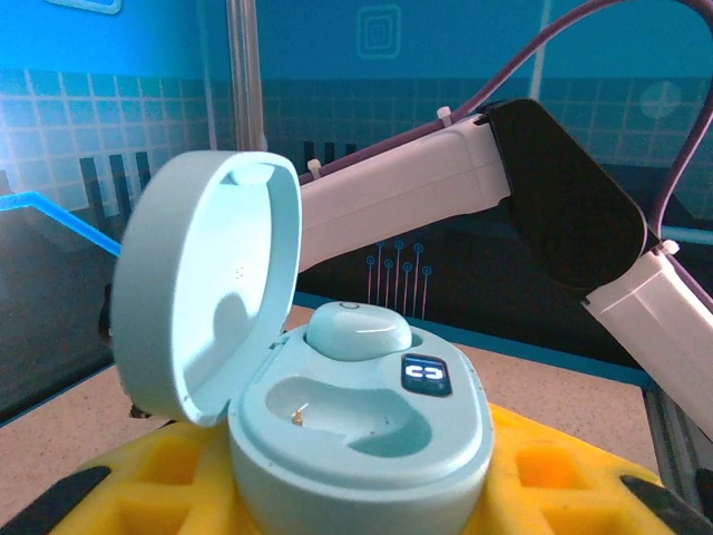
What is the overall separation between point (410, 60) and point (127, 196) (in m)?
0.479

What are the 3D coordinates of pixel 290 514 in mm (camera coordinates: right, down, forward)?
(-8, 30, 52)

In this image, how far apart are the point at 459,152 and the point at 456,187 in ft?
0.072

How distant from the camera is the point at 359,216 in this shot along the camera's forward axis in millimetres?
291

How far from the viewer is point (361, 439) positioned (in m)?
0.063

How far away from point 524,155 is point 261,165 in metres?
0.207

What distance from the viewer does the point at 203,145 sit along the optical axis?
29.85 inches

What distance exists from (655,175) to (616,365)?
0.948 feet

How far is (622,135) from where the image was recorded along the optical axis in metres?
0.578

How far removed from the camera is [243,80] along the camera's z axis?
782mm

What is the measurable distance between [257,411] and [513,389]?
0.599 m

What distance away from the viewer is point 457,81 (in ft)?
2.134

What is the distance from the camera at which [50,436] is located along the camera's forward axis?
501mm

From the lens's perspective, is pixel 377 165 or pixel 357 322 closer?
pixel 357 322

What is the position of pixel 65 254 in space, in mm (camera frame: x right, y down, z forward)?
(-392, -16, 578)

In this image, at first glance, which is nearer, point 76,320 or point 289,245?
point 289,245

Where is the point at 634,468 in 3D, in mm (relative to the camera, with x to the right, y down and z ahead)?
(41, 29, 63)

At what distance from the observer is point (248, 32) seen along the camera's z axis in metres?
0.753

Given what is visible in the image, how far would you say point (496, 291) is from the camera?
72.1 centimetres

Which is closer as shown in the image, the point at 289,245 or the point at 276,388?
the point at 276,388

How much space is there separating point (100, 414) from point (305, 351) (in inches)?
22.76

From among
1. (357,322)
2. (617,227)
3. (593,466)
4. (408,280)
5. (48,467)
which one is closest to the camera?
(593,466)

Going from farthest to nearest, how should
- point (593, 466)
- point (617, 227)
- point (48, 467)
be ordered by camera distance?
point (48, 467)
point (617, 227)
point (593, 466)
